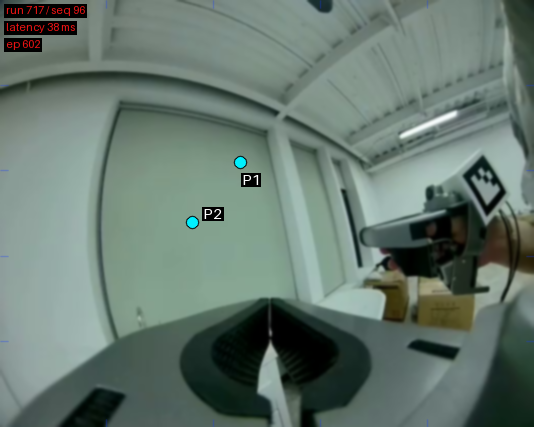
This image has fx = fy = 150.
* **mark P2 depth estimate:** 3.4 feet
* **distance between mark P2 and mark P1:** 2.4 feet
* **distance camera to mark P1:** 4.7 feet
